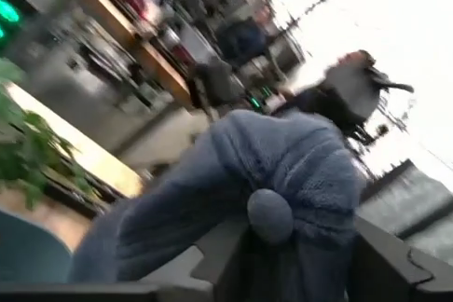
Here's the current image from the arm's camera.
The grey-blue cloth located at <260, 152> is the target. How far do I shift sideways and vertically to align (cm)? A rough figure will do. 1 centimetre left and 3 centimetres up should do it.
